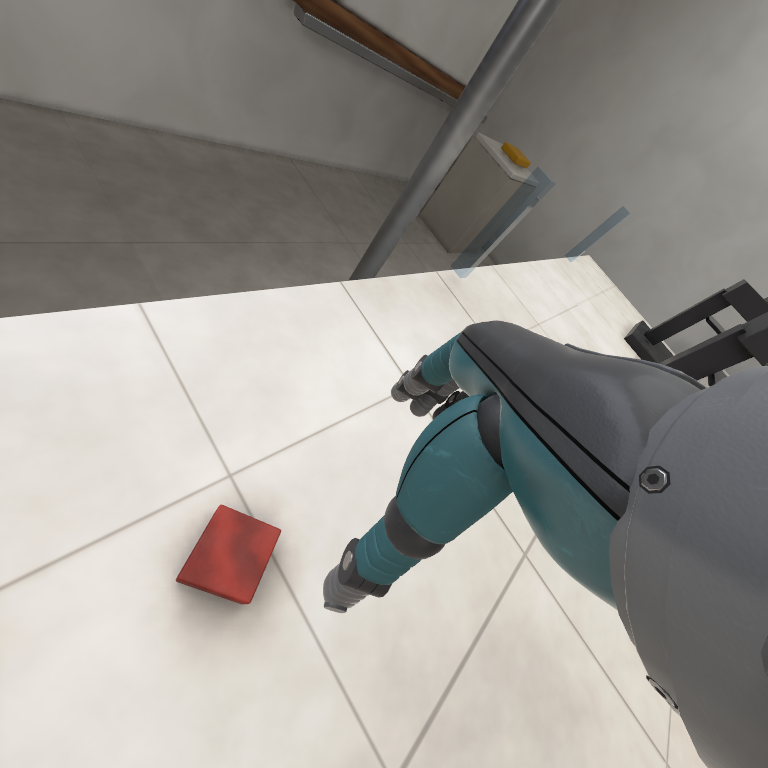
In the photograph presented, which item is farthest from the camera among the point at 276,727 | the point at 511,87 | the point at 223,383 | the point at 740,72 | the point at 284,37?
the point at 511,87

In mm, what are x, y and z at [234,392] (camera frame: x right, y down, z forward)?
(-171, 10, 374)

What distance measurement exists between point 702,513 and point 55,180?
6.596ft

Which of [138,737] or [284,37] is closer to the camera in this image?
[138,737]

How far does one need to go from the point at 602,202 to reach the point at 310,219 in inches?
91.59

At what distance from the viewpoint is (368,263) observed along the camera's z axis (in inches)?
46.94

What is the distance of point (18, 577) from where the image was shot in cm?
22.8

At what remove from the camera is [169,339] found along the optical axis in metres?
0.37

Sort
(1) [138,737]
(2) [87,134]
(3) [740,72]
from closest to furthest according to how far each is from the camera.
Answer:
(1) [138,737], (2) [87,134], (3) [740,72]

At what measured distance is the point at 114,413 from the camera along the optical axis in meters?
0.30

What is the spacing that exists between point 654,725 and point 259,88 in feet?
9.05

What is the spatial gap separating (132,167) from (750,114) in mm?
3544

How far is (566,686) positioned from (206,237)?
6.219 ft

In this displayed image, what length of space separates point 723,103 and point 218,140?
316.9cm

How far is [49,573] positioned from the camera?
236mm

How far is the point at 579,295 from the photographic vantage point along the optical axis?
131.8 centimetres

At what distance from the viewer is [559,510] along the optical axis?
0.198 feet

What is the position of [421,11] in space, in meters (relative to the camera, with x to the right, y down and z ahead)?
(0.208, -2.069, 1.816)

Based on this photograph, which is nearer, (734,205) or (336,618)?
(336,618)

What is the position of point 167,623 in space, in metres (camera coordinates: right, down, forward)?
(-0.169, 0.187, 0.255)

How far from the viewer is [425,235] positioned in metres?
2.81

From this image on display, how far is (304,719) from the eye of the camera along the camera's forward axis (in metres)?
0.27

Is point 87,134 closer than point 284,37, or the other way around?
point 87,134
